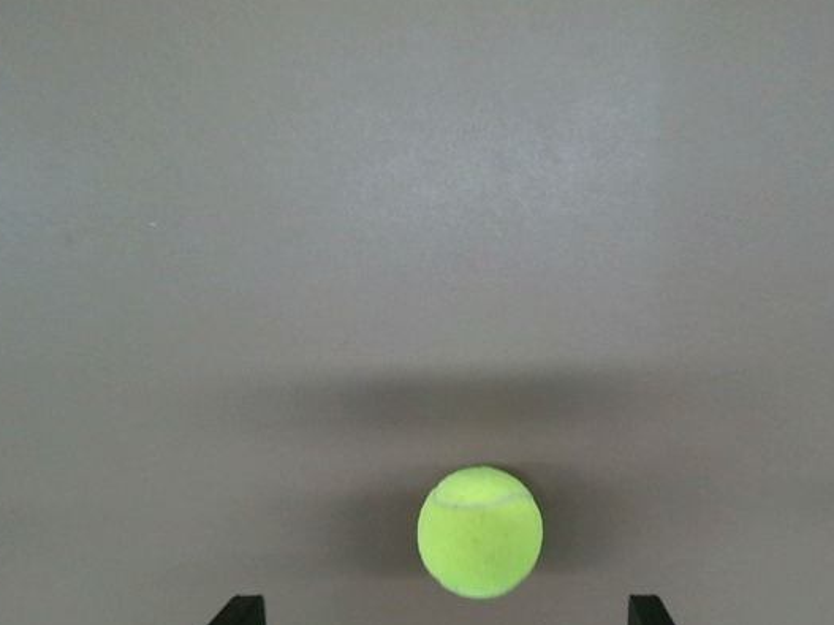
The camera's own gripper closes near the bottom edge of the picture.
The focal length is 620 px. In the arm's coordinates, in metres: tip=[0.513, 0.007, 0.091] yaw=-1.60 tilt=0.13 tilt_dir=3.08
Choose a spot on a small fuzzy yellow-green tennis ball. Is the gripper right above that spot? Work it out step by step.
Small fuzzy yellow-green tennis ball: at (480, 519)
Where the gripper would land: (465, 456)
Gap right in the image: about 0.006 m
Gap up in the image: about -0.013 m
Image right, in the arm's axes = (cos(yaw), sin(yaw)) = (cos(-1.60), sin(-1.60)) = (-0.029, -1.000)
Image up, in the arm's axes = (-sin(yaw), cos(yaw)) = (1.000, -0.029)
Move = gap right * image right + gap up * image up = 0.006 * (-0.029, -1.000) + (-0.013) * (1.000, -0.029) = (-0.013, -0.006) m
Target = tip + move = (0.513, 0.007) + (-0.013, -0.006) = (0.500, 0.001) m
Length of the move = sqrt((-0.013)^2 + (-0.006)^2) = 0.014 m
Lined up (within 0.02 m)? 0.014 < 0.02, so yes
